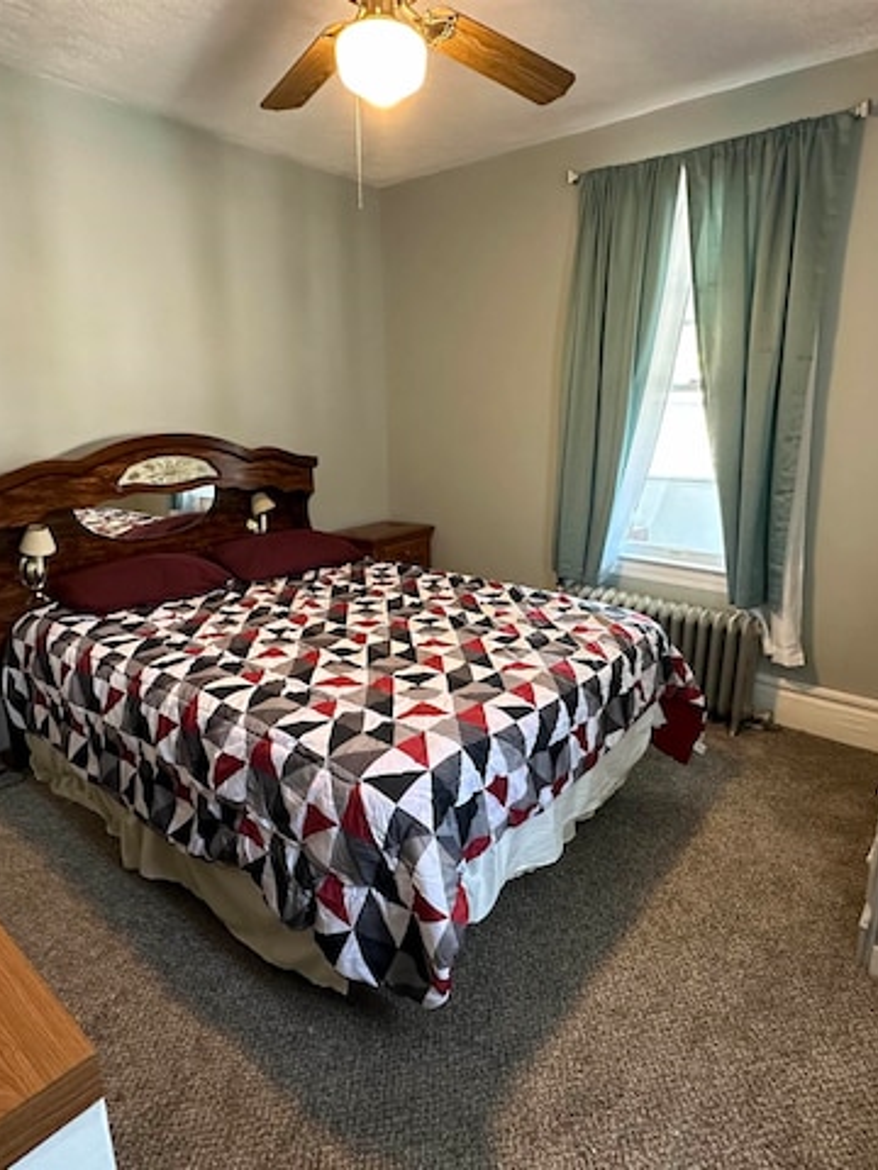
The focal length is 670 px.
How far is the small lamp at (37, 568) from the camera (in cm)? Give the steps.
Opposite edges: (46, 525), (34, 602)
Actual size ≈ 29.5 cm
Size in the image = √((46 − 34)² + (602 − 525)²) = 78 px
Distance = focal length × actual size / size in the image = 670 × 29.5 / 78 = 253.4 cm
